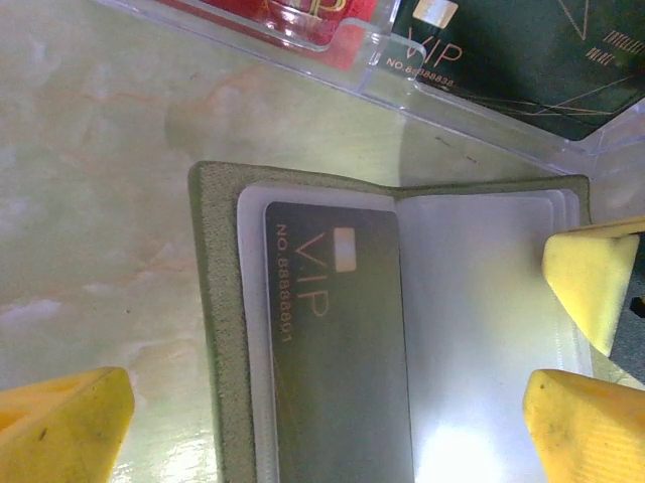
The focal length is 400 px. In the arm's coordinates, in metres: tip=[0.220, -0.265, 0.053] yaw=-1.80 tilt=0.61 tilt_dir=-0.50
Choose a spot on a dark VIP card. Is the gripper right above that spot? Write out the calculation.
Dark VIP card: pixel (338, 342)
Going straight down, the gripper lands at: (327, 364)
Gap right in the image ≈ 0.003 m
Gap up in the image ≈ 0.006 m
Image right, in the arm's axes = (cos(yaw), sin(yaw)) = (cos(-1.80), sin(-1.80)) = (-0.227, -0.974)
Image up, in the arm's axes = (-sin(yaw), cos(yaw)) = (0.974, -0.227)
Move = gap right × image right + gap up × image up = 0.003 × (-0.227, -0.974) + 0.006 × (0.974, -0.227) = (0.005, -0.004) m
New position = tip + move = (0.220, -0.265) + (0.005, -0.004) = (0.225, -0.269) m
Length of the move = √(0.005² + (-0.004)²) = 0.006 m
Lined up (within 0.02 m)? 0.006 < 0.02, so yes
